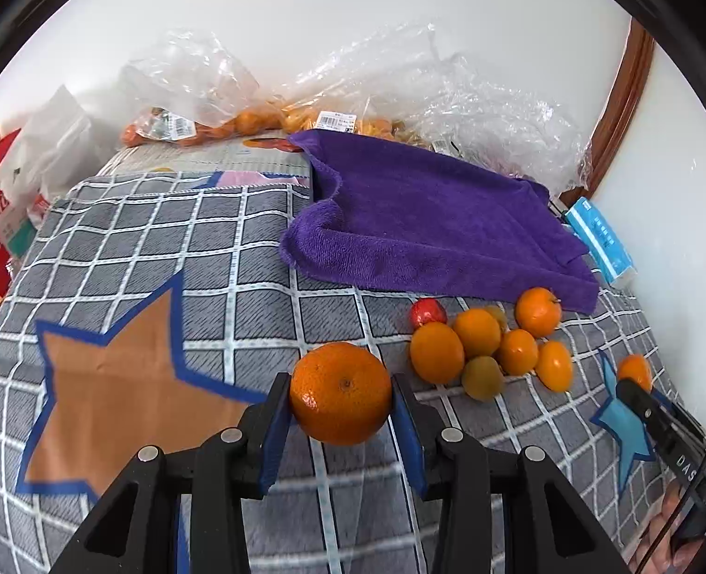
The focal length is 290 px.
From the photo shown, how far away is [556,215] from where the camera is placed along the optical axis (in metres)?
0.418

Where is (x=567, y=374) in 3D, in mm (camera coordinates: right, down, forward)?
(164, 62, 164)

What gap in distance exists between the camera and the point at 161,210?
206 mm

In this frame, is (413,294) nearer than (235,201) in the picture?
Yes

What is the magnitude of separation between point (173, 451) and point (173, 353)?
2.12 inches

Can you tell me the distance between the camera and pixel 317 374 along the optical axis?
9.4 cm

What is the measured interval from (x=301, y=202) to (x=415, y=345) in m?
0.165

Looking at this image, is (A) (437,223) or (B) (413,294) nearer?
(B) (413,294)

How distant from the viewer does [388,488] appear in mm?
110

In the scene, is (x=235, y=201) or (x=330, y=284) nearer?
(x=330, y=284)

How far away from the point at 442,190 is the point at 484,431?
0.916 ft

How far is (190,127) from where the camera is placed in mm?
262

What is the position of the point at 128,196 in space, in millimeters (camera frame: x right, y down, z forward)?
(-216, -94, 204)

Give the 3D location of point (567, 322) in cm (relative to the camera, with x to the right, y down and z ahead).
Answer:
(22.2, 3.1, 23.3)

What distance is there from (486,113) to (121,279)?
0.471 m

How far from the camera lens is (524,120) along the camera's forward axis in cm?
30.0

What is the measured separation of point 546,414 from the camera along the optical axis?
0.517ft

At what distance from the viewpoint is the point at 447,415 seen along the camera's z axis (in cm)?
14.6

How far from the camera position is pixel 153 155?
269mm

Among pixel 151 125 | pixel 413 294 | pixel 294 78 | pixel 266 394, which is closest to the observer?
pixel 266 394

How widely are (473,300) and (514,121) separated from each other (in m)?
0.308

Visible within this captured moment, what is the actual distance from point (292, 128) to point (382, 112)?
134 mm

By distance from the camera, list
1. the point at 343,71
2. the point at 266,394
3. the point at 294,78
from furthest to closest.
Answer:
the point at 294,78, the point at 343,71, the point at 266,394
